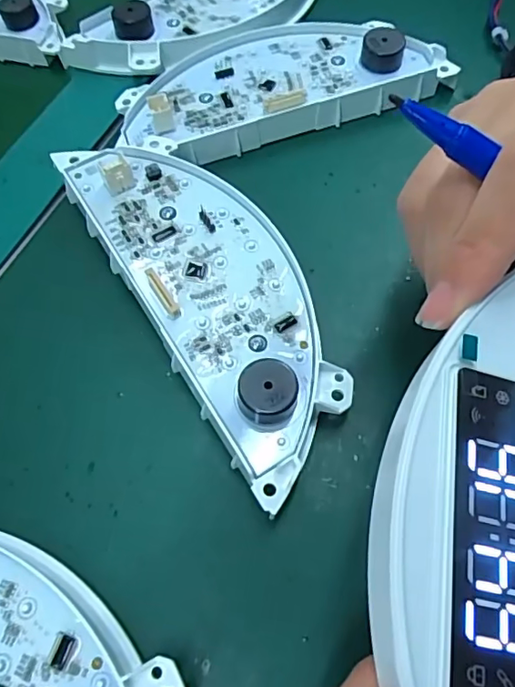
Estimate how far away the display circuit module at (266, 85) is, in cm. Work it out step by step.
Edge pixels: (117, 143), (442, 46)
True size ≈ 17.7 cm
Size in the image = √((442 - 117)² + (143 - 46)²) = 339 px
Focal length ≈ 540 px
Distance from the camera = focal length · true size / size in the image = 540 · 17.7 / 339 = 28.2 cm
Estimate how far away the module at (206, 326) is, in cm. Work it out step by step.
Edge pixels: (54, 152), (275, 517)
True size ≈ 17.6 cm
Size in the image = √((275 - 54)² + (517 - 152)²) = 427 px
Distance from the camera = focal length · true size / size in the image = 540 · 17.6 / 427 = 22.3 cm
